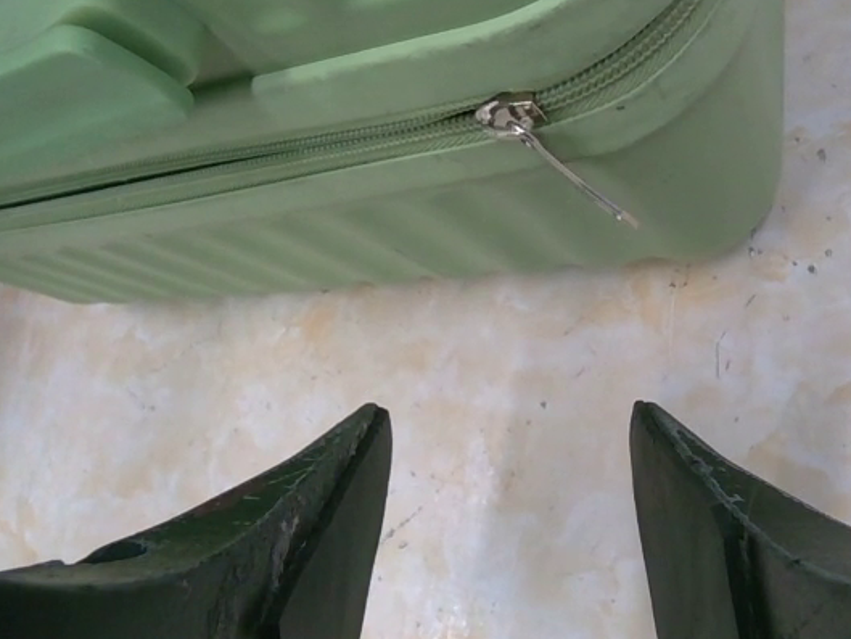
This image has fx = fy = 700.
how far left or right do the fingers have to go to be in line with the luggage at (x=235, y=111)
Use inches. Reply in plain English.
Laterally, the luggage at (x=235, y=111) lies away from the gripper tips by 2.4 inches left.
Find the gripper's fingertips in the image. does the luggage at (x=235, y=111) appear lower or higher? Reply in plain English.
The luggage at (x=235, y=111) is higher in the image.
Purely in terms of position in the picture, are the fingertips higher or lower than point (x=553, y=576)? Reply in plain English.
In the picture, the fingertips appear higher than point (x=553, y=576).
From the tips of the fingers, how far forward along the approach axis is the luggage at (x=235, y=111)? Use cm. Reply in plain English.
Ignoring sideways offset, the luggage at (x=235, y=111) is ahead of the fingertips along the tool axis by 5.2 centimeters.
